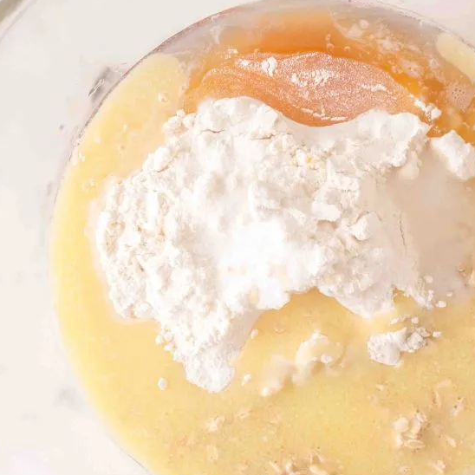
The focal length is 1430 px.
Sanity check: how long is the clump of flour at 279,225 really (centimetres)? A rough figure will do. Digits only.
10

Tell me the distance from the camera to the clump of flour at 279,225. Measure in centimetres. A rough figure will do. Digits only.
37

